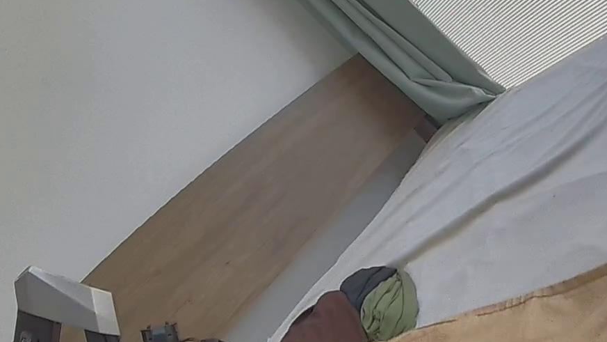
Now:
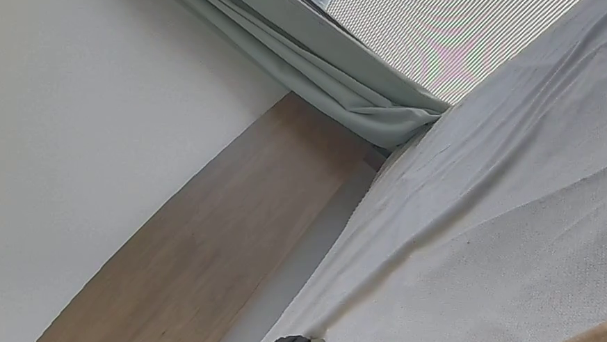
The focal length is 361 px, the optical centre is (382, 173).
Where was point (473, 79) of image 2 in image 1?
[527, 67]
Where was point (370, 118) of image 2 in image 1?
[431, 89]
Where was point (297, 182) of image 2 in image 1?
[356, 139]
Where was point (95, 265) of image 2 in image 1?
[165, 194]
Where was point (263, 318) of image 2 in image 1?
[323, 258]
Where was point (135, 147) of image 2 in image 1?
[210, 89]
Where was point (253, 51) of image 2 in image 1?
[327, 12]
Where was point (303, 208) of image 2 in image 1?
[360, 164]
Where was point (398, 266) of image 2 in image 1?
[481, 214]
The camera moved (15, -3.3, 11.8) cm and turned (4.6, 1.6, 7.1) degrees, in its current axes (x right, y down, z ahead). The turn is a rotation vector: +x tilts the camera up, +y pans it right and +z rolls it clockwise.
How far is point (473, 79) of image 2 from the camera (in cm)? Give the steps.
In image 1: (527, 67)
Lens distortion: too large to triangulate
Depth by eye ≈ 114.9 cm
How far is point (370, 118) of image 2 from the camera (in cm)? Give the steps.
In image 1: (431, 89)
Lens distortion: small
Without the rotation = (431, 89) rotated by (-4.6, -1.6, -7.1) degrees = (411, 115)
Parallax in x = 411 - 370 = 41 px
Pixels from centre = 411 - 382 = 29 px
Depth = (focal length * move right - pixels from centre * move ahead) / parallax = (361 * 15 - 29 * 11.8) / 41 = (5415 - 342.2) / 41 = 5072.8 / 41 = 123.7 cm
